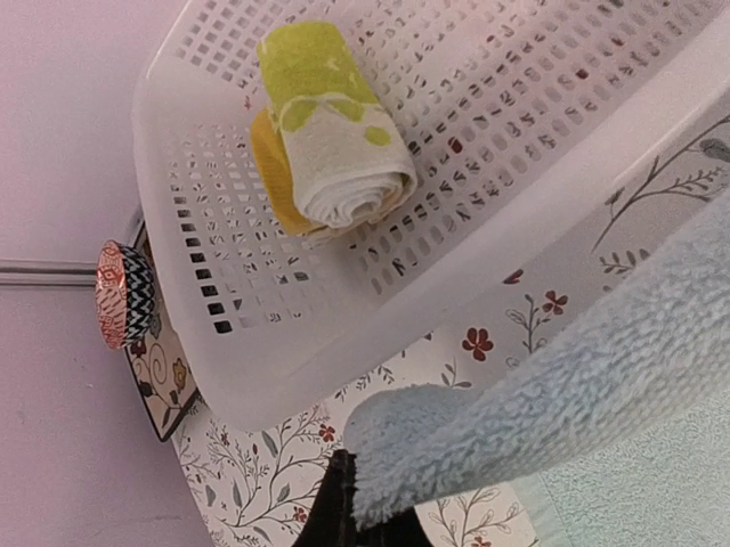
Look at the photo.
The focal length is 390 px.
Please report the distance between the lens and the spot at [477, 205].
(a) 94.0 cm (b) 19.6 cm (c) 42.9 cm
b

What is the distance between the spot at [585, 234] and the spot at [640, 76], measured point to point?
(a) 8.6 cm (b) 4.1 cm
a

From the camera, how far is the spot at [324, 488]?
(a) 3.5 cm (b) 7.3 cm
b

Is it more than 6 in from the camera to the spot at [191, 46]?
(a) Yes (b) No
a

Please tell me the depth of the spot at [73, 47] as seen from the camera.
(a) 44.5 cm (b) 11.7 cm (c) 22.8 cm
c

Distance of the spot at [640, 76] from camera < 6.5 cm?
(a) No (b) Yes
a

